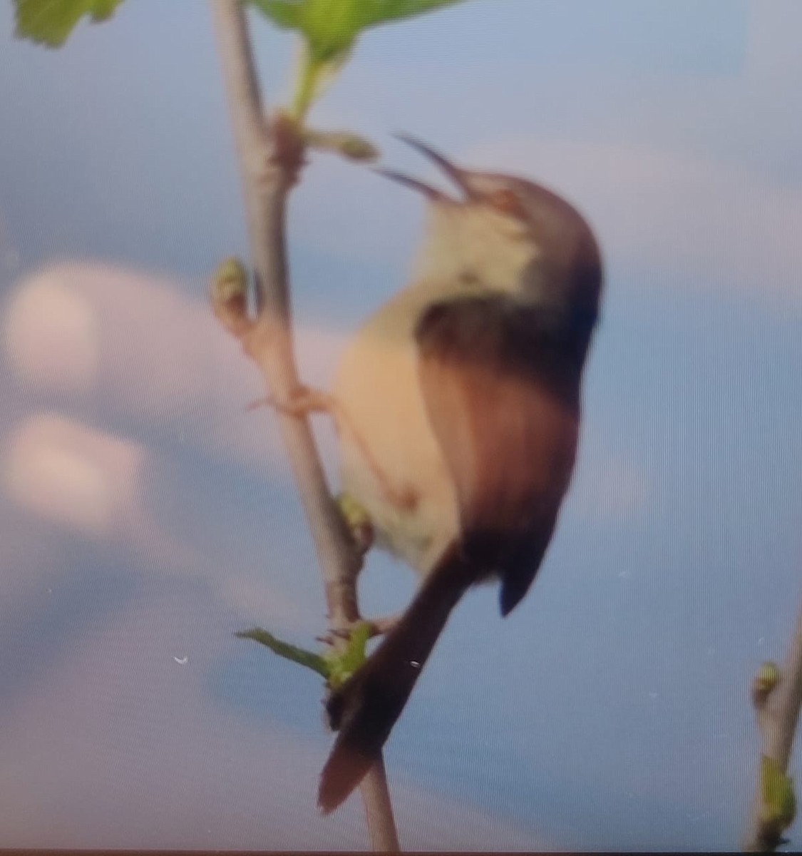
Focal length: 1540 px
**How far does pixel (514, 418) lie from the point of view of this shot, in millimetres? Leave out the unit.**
237

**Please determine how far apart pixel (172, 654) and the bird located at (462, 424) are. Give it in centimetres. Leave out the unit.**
5.9

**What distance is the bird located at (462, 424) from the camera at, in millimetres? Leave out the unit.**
237

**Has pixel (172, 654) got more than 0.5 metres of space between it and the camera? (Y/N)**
N.

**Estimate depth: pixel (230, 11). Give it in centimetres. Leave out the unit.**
24.0

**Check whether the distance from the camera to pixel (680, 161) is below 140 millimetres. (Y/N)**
N.

